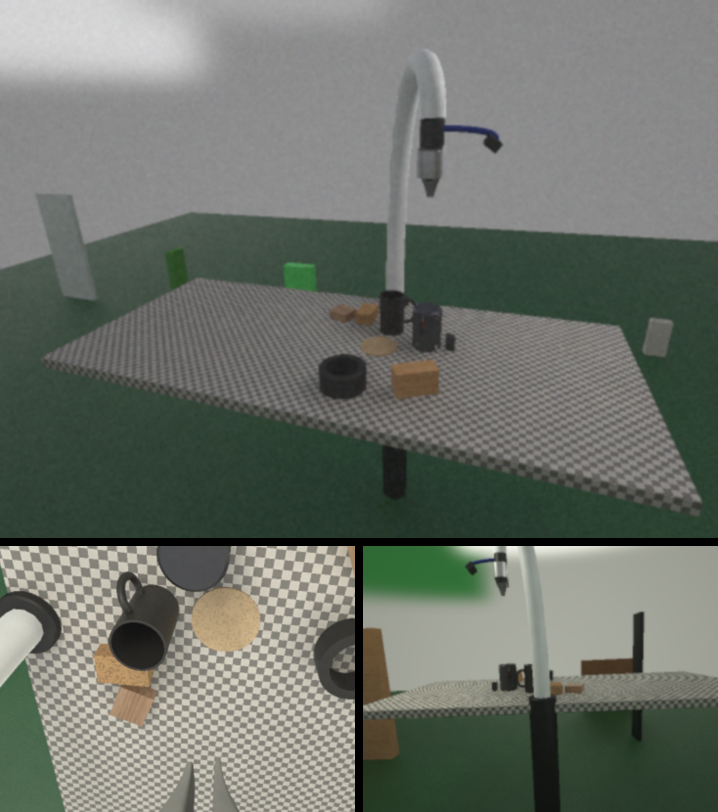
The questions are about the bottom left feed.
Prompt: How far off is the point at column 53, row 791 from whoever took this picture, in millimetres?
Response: 2084mm.

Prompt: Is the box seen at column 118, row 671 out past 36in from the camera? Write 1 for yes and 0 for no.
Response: 0

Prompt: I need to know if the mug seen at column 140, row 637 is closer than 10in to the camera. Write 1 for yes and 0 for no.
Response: 0

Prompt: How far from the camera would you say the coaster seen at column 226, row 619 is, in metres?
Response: 0.536m.

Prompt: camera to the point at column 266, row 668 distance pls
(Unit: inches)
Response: 22.6in.

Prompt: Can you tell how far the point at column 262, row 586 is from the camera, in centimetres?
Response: 50.5cm.

